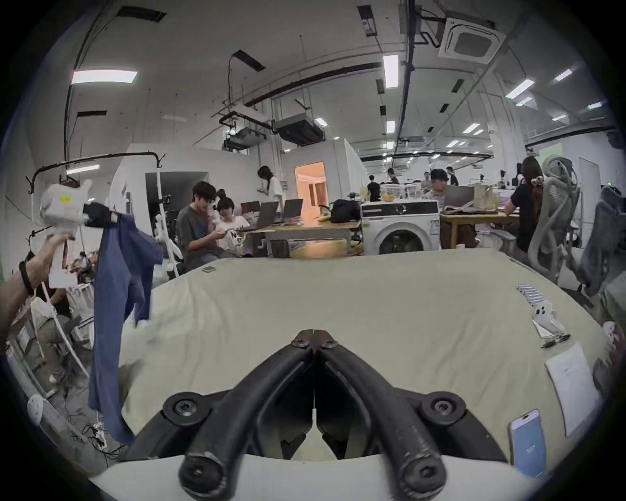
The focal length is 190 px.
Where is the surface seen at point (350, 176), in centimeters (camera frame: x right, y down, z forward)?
(128.8, -256.3, 603.4)

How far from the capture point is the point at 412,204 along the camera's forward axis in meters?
1.168

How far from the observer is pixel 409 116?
590.2cm

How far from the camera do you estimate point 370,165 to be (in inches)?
290.30

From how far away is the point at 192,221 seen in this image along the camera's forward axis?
1461 millimetres

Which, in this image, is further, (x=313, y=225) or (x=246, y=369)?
(x=313, y=225)

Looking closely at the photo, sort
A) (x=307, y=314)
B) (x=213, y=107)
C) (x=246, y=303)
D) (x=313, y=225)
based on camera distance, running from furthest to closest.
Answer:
(x=213, y=107) → (x=313, y=225) → (x=246, y=303) → (x=307, y=314)

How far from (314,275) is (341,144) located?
6226 millimetres

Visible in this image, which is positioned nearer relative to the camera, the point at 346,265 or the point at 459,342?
the point at 459,342

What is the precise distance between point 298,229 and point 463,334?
3.872 feet

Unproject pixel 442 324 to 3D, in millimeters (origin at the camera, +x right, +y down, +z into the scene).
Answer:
(329, 188, 373)

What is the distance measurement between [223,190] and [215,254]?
8.645 feet

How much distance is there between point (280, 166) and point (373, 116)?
4.652 metres

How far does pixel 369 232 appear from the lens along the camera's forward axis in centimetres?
133.3

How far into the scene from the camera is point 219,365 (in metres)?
0.341

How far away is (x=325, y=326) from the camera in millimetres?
466

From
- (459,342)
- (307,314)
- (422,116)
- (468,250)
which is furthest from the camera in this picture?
(422,116)

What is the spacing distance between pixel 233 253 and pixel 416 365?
1971mm

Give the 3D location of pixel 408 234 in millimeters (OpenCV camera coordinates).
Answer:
(715, -125, 1268)

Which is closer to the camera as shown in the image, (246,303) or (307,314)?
(307,314)

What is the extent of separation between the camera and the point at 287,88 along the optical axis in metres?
3.050

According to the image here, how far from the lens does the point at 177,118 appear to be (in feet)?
14.396

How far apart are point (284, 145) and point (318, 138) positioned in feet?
4.739
